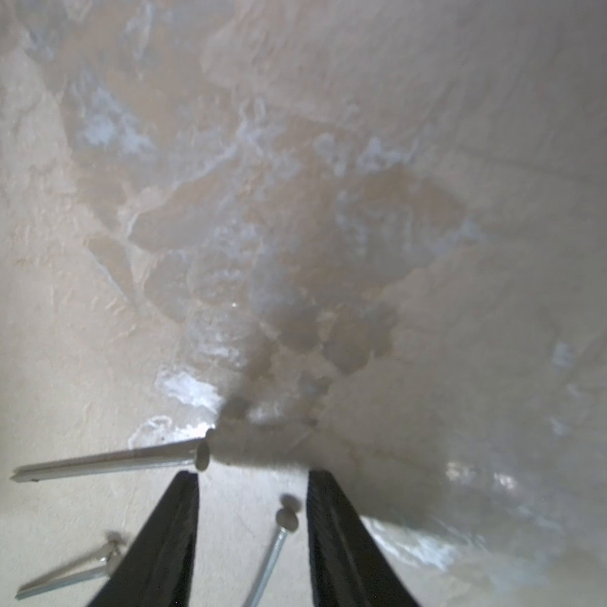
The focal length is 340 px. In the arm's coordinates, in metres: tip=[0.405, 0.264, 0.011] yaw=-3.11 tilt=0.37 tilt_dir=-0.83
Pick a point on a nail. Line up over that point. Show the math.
Nail: at (287, 521)
Spot straight below the gripper: (261, 476)
Gap right in the image ≈ 0.008 m
Gap up in the image ≈ -0.013 m
Image right, in the arm's axes = (cos(yaw), sin(yaw)) = (cos(-3.11), sin(-3.11)) = (-1.000, -0.032)
Image up, in the arm's axes = (-sin(yaw), cos(yaw)) = (0.032, -1.000)
Move = gap right × image right + gap up × image up = 0.008 × (-1.000, -0.032) + (-0.013) × (0.032, -1.000) = (-0.008, 0.013) m
New position = tip + move = (0.405, 0.264) + (-0.008, 0.013) = (0.397, 0.277) m
Distance to move = √((-0.008)² + 0.013²) = 0.015 m
Lined up before moving (within 0.02 m)? 0.015 < 0.02, so yes
